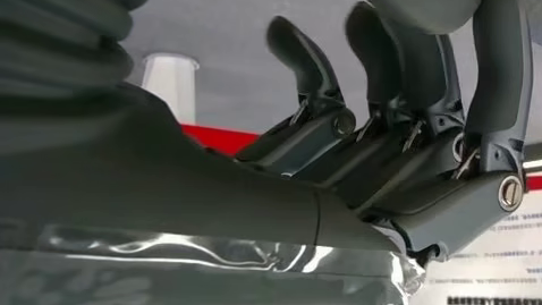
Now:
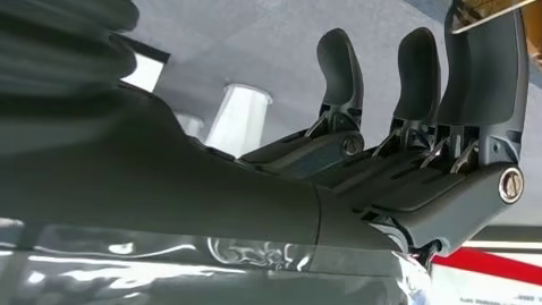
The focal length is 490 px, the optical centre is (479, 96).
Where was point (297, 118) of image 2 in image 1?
[227, 80]
